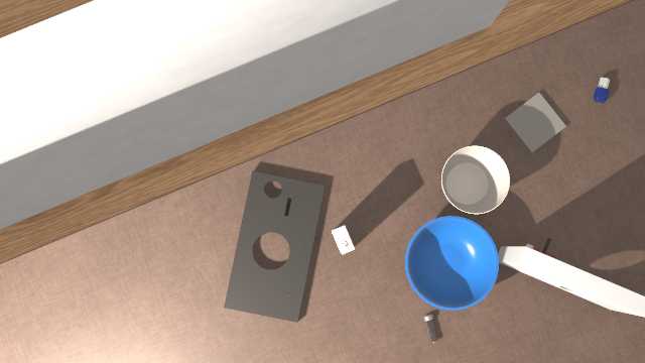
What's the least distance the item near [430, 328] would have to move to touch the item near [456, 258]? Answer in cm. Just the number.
2.3

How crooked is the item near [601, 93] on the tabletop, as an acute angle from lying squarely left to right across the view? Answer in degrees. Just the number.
75

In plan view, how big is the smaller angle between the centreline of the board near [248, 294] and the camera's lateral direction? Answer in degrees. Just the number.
79

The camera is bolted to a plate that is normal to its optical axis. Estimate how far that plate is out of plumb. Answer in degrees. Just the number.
85

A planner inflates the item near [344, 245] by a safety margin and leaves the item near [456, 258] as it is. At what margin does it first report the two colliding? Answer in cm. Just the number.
6.7

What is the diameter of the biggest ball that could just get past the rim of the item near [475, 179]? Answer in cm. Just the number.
8.6

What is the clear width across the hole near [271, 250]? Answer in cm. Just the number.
5.0

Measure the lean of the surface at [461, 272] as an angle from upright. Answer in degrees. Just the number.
86

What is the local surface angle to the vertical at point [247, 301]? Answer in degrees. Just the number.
90

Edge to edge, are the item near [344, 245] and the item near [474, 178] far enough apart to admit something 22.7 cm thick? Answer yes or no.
no

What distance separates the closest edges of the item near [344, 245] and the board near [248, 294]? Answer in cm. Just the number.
2.0

